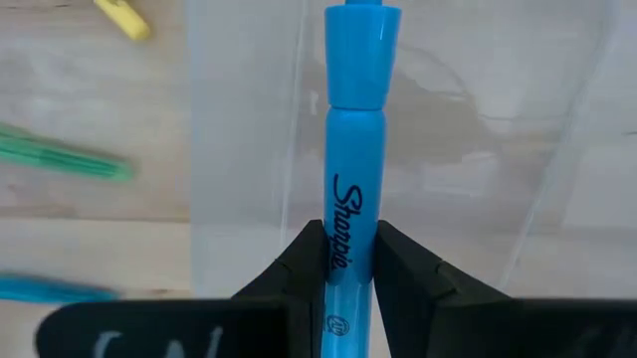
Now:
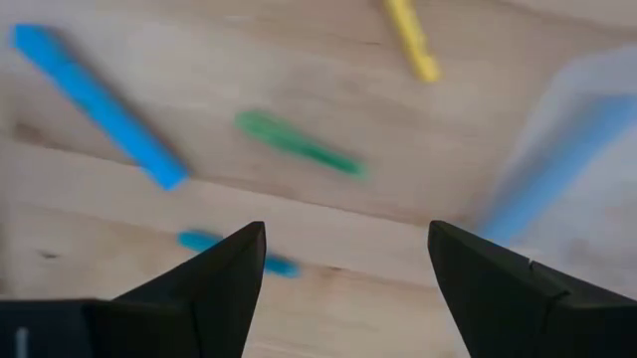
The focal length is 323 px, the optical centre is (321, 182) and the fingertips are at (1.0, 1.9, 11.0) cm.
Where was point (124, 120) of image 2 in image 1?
out of view
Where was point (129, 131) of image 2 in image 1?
out of view
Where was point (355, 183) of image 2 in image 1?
[125, 188]
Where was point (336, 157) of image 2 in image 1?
[88, 162]
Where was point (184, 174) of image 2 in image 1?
out of view
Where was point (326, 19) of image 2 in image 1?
out of view
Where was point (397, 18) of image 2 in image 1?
out of view
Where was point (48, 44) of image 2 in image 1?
out of view
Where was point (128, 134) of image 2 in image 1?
out of view
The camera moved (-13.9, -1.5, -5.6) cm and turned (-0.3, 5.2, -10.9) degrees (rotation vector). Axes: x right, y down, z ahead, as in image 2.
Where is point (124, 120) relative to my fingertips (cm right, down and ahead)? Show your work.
Match in image 1: out of view, so can't triangulate
Depth ≈ 19.2 cm
Right of the camera = (x − centre x) × depth ÷ focal length = (124 − 321) × 19.2 ÷ 323 = -11.7 cm
Down from the camera = (y − centre y) × depth ÷ focal length = (120 − 182) × 19.2 ÷ 323 = -3.7 cm
From the fingertips = (right, down, depth) − fingertips = (-11.7, -3.7, 19.2) − (1.0, 1.9, 11.0) = (-12.7, -5.6, 8.2) cm
Between the fingers? no
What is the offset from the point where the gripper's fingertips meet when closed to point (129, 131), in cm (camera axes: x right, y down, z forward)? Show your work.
Match in image 1: out of view, so can't triangulate
Depth ≈ 19.3 cm
Right of the camera = (x − centre x) × depth ÷ focal length = (129 − 321) × 19.3 ÷ 323 = -11.5 cm
Down from the camera = (y − centre y) × depth ÷ focal length = (131 − 182) × 19.3 ÷ 323 = -3.0 cm
From the fingertips = (right, down, depth) − fingertips = (-11.5, -3.0, 19.3) − (1.0, 1.9, 11.0) = (-12.5, -4.9, 8.3) cm
Between the fingers? no
